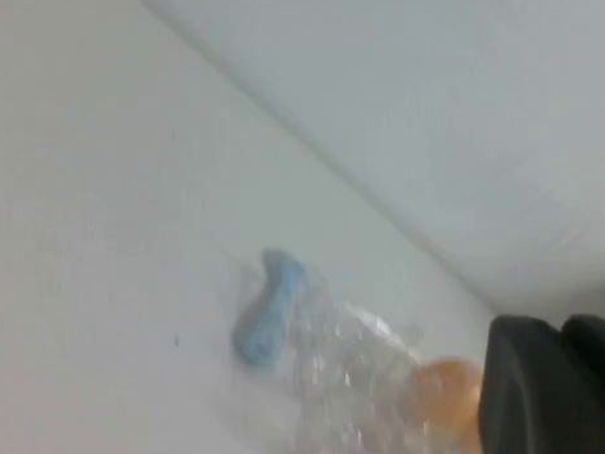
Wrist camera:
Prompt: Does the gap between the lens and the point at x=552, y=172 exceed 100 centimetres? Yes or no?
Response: No.

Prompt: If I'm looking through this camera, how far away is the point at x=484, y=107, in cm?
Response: 80.2

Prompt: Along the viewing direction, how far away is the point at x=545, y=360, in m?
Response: 0.098

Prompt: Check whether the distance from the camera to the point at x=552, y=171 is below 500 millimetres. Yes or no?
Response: No.

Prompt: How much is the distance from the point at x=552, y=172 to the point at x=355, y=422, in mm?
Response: 477

